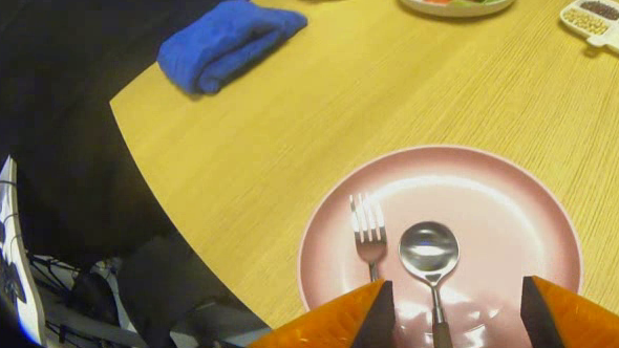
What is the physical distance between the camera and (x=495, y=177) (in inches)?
8.99

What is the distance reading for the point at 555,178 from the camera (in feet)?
0.729

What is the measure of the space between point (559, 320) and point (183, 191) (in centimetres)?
34.9

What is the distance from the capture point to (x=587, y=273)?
0.171m

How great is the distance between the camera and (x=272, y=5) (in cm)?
59.5

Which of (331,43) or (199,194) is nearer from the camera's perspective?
(199,194)

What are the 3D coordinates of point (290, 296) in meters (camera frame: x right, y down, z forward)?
(-0.022, 0.103, 0.247)

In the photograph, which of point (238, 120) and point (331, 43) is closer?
point (238, 120)

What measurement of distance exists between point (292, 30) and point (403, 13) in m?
0.167

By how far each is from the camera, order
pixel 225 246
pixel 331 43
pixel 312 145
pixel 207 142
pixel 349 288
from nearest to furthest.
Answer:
pixel 349 288
pixel 225 246
pixel 312 145
pixel 207 142
pixel 331 43

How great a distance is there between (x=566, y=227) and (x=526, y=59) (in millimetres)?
257

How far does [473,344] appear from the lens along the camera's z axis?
17.3 centimetres

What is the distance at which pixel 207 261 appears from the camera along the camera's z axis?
11.50 inches

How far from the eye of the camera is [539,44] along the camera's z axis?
1.064ft

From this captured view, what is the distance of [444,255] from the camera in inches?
8.54

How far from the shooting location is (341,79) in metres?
0.381

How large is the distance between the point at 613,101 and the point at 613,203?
0.493ft

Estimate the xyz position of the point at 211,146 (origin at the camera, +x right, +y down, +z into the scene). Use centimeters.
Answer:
(-11.5, -3.2, 38.3)

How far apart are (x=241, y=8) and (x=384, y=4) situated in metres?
0.225

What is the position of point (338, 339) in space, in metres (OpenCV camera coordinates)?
(0.004, 0.063, 0.105)

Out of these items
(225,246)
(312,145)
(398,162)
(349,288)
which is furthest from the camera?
(312,145)

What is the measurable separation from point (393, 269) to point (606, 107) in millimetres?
281

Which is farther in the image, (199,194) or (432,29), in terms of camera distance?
(432,29)
